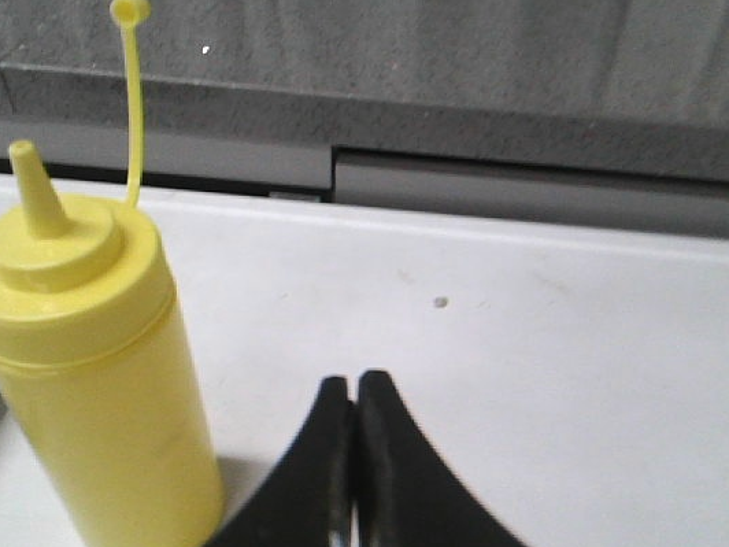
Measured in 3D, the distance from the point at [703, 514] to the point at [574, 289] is 15.1 cm.
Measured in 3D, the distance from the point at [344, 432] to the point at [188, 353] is 16.2 cm.
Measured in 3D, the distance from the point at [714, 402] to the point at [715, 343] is 4.6 cm.
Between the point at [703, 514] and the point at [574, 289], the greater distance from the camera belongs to the point at [574, 289].
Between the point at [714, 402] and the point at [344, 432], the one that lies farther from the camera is the point at [714, 402].
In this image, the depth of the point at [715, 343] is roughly 40.4 cm.
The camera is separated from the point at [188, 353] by 24.3 cm.
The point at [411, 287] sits 43.3 cm from the camera.
